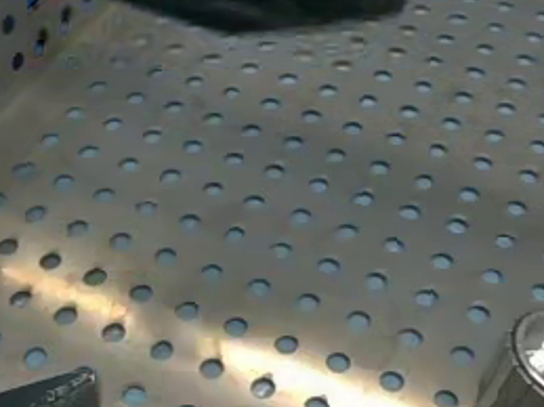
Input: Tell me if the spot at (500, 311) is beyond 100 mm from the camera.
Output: Yes
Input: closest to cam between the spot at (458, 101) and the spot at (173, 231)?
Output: The spot at (173, 231)
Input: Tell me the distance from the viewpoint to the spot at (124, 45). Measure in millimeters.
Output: Approx. 334 mm
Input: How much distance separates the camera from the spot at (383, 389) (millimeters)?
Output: Approx. 225 mm
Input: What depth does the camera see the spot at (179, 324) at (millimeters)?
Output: Approx. 239 mm
